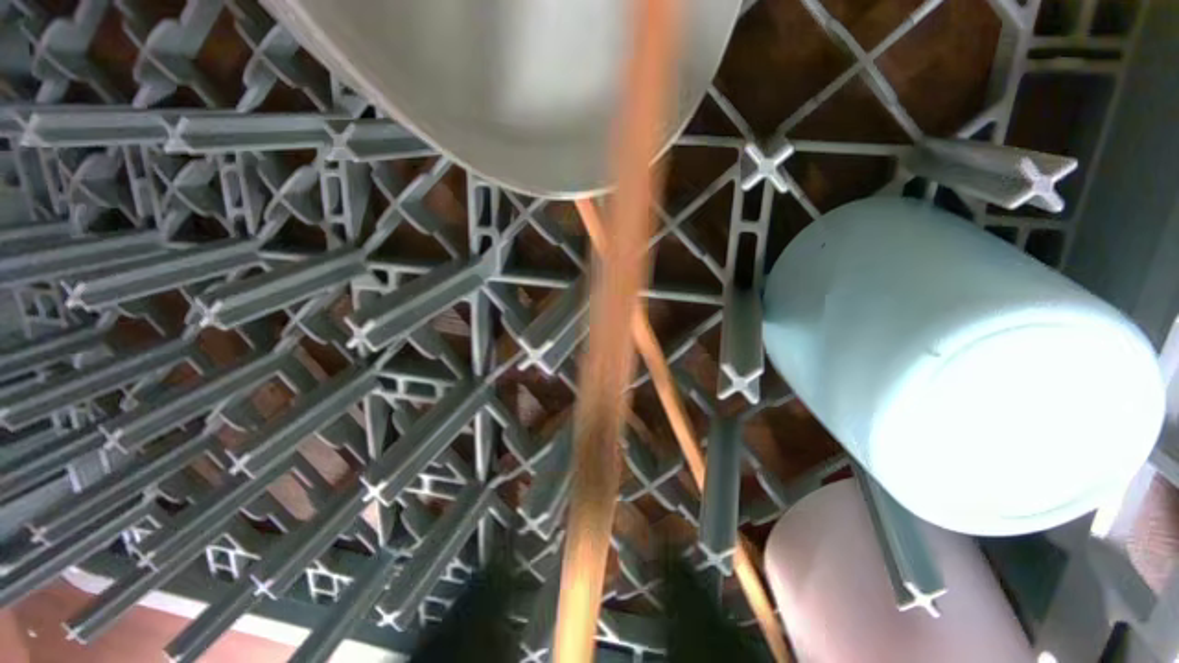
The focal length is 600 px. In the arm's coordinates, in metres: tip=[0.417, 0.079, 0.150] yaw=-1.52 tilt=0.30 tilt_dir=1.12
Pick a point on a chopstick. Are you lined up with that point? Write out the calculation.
Chopstick: at (599, 424)
Spot straight below the gripper: (592, 525)
Offset right in the image ~ 0.000 m
Offset up in the image ~ 0.018 m
Image right, in the arm's axes = (cos(yaw), sin(yaw)) = (cos(-1.52), sin(-1.52)) = (0.051, -0.999)
Image up, in the arm's axes = (-sin(yaw), cos(yaw)) = (0.999, 0.051)
Move = offset right * image right + offset up * image up = 0.000 * (0.051, -0.999) + 0.018 * (0.999, 0.051) = (0.018, 0.001) m
Goal = tip + move = (0.417, 0.079) + (0.018, 0.001) = (0.435, 0.080) m
Length of the move = sqrt(0.018**2 + 0.001**2) = 0.018 m
Lined up (within 0.02 m)? 0.018 < 0.02, so yes
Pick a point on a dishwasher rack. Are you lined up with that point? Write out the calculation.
Dishwasher rack: at (277, 277)
Spot straight below the gripper: (592, 525)
Offset right in the image ~ -0.134 m
Offset up in the image ~ 0.015 m
Image right, in the arm's axes = (cos(yaw), sin(yaw)) = (cos(-1.52), sin(-1.52)) = (0.051, -0.999)
Image up, in the arm's axes = (-sin(yaw), cos(yaw)) = (0.999, 0.051)
Move = offset right * image right + offset up * image up = -0.134 * (0.051, -0.999) + 0.015 * (0.999, 0.051) = (0.008, 0.135) m
Goal = tip + move = (0.417, 0.079) + (0.008, 0.135) = (0.425, 0.214) m
Length of the move = sqrt(0.008**2 + 0.135**2) = 0.135 m
Lined up (within 0.02 m)? 0.135 >= 0.02, so no
